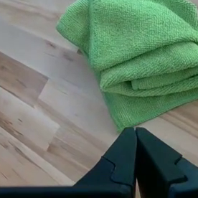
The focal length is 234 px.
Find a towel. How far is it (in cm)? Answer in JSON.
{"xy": [147, 47], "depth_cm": 21.6}
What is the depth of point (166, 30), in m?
0.214
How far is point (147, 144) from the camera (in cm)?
8.6
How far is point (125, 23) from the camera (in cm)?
22.5
